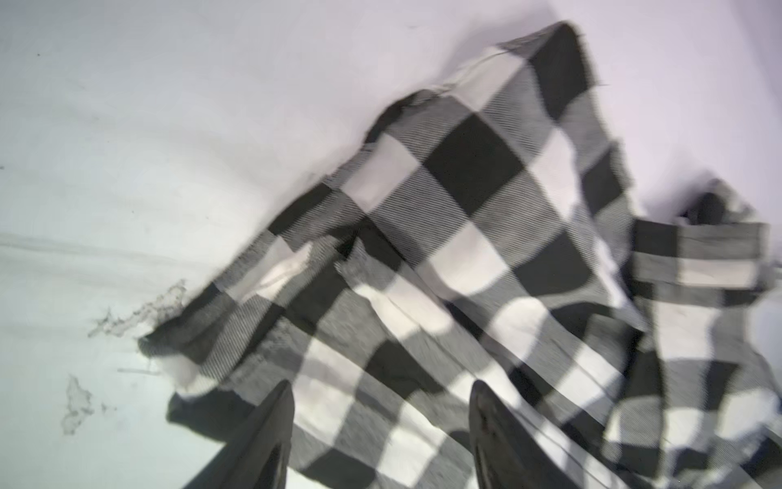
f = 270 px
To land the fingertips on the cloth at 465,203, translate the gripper 0.04 meters to the right, 0.04 meters up and 0.08 meters forward.
